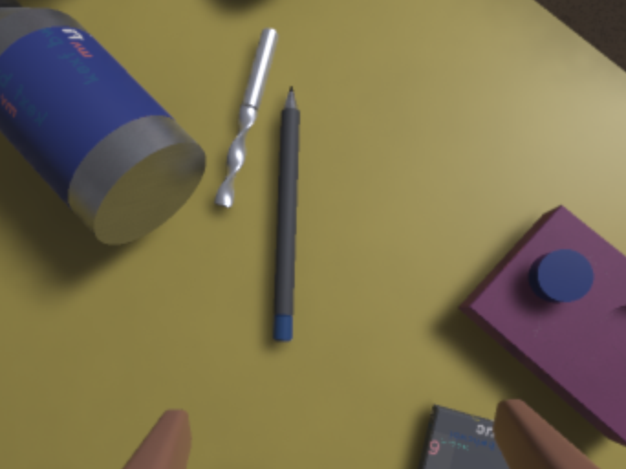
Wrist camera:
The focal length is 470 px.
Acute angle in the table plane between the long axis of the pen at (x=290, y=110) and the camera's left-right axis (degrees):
88°
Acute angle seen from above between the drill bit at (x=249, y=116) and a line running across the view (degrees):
75°
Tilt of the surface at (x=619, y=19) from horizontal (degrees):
47°
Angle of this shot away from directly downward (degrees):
11°
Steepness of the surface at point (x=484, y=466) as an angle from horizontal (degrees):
0°
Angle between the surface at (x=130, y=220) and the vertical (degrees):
0°
